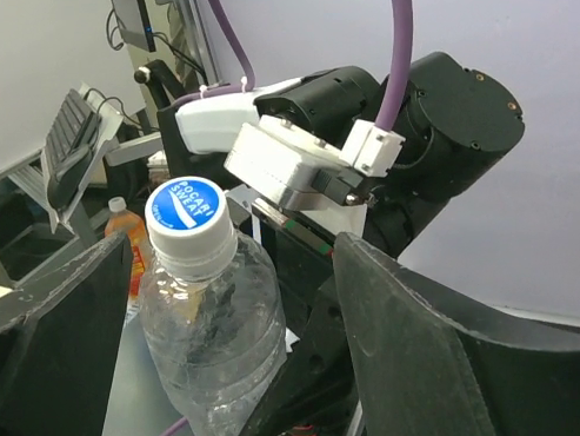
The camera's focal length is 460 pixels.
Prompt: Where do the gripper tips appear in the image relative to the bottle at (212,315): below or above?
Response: above

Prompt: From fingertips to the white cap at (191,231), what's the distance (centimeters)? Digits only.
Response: 1.5

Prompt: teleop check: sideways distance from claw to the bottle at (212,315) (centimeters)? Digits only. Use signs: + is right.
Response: -0.7

